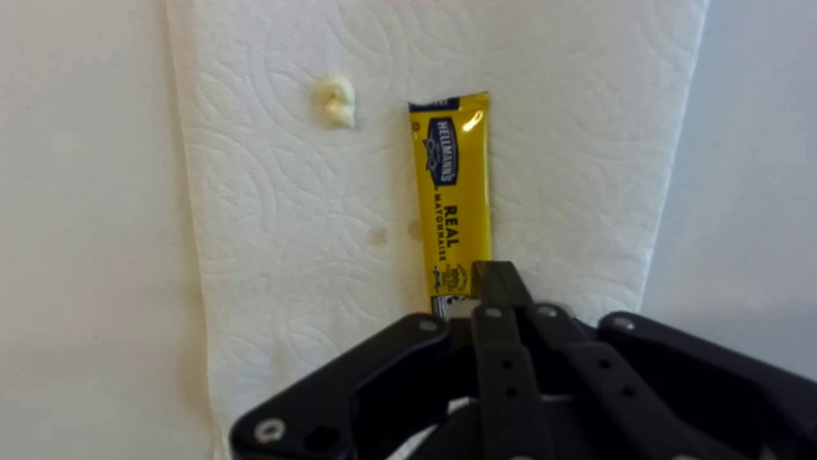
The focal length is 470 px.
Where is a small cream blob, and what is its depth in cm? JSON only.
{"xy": [339, 103], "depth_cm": 17.0}
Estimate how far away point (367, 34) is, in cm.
16.4
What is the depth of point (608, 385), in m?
0.090
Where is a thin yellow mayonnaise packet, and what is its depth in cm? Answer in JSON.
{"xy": [450, 191], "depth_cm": 17.7}
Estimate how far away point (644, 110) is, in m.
0.154
